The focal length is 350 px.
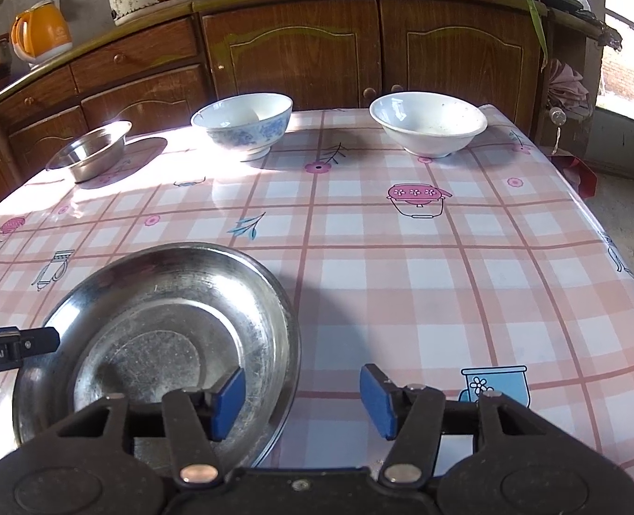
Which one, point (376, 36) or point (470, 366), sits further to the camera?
point (376, 36)

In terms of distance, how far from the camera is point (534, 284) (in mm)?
242

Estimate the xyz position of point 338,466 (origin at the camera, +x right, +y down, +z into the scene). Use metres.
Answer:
(0.013, 0.109, 0.160)

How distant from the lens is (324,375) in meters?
0.203

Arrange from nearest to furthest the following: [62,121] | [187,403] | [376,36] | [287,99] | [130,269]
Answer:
[187,403] < [130,269] < [287,99] < [376,36] < [62,121]

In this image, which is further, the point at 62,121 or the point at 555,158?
the point at 555,158

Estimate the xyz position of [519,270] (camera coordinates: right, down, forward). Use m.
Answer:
(0.168, 0.007, 0.255)

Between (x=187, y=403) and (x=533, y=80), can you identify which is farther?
(x=533, y=80)

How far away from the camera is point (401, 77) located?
2.184 feet

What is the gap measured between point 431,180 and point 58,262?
43.8 centimetres

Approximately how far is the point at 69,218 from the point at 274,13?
554mm

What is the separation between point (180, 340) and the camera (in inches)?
7.85

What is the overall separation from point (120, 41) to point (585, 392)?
990 millimetres

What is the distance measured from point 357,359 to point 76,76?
0.966m

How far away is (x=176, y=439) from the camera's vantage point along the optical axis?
0.060m

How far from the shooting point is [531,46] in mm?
557

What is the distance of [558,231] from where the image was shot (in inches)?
11.13

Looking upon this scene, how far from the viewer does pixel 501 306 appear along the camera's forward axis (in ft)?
0.754

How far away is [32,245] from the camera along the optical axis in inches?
14.18

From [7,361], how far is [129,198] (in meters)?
0.295

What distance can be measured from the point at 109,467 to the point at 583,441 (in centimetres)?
23.6

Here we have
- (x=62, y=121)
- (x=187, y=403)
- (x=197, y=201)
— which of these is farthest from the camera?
(x=62, y=121)

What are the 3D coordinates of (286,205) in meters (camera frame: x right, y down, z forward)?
(-0.031, -0.053, 0.352)
